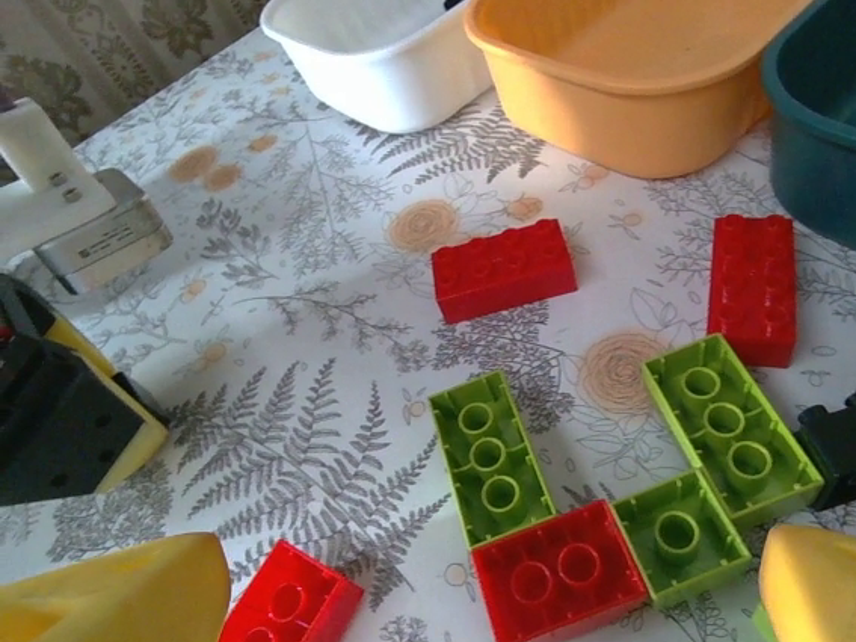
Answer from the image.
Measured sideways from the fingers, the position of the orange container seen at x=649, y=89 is 68 mm to the right.
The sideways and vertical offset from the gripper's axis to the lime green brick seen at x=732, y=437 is 81 mm to the right and 42 mm down.
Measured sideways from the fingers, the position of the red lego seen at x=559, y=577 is 22 mm to the right.
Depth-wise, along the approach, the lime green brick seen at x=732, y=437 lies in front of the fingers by 93 mm.
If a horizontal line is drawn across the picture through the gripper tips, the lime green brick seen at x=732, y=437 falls above it.
